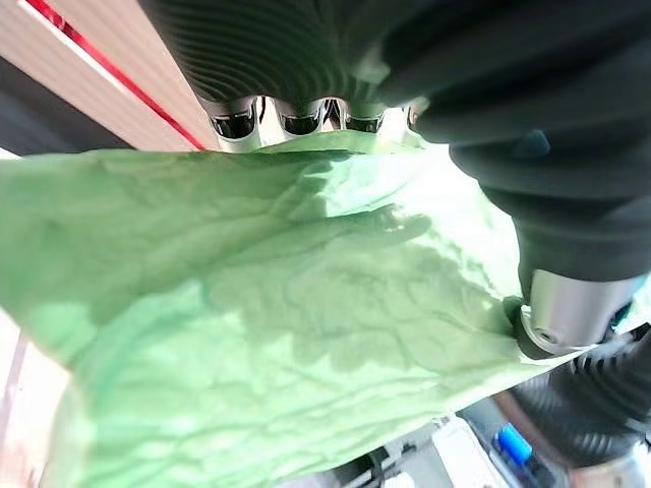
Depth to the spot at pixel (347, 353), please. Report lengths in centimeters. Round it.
That's 9 centimeters.
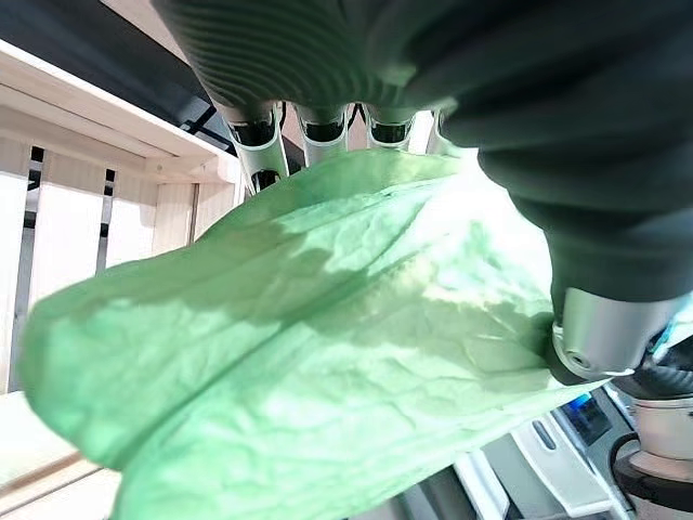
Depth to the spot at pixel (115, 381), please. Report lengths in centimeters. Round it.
That's 8 centimeters.
